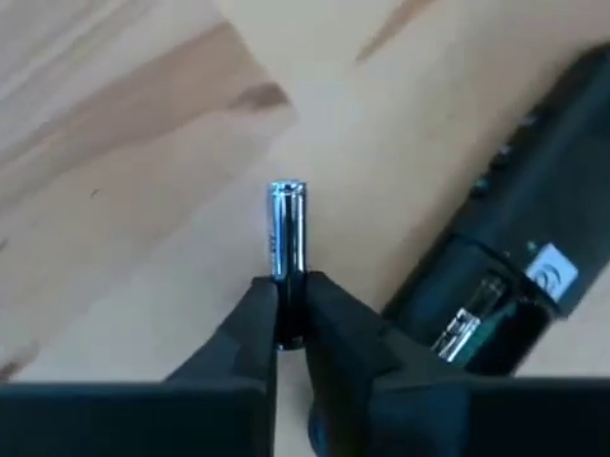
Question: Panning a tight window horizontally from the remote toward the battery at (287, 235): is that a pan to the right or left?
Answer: Left.

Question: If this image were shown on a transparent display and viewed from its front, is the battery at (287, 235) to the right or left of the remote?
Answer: Left.

